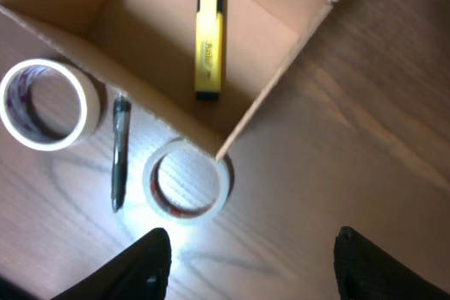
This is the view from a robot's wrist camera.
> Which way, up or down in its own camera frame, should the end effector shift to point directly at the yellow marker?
up
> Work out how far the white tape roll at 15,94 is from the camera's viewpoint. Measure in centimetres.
about 28.2cm
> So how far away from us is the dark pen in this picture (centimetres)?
about 29.3cm
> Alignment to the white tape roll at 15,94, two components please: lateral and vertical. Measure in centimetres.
left by 24.2cm, up by 0.4cm
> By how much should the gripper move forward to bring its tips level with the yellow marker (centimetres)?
about 21.3cm
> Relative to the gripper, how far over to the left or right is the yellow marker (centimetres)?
left by 4.0cm
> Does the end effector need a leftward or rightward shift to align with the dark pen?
left
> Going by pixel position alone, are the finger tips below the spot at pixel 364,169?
yes
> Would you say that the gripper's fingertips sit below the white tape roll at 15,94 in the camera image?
yes
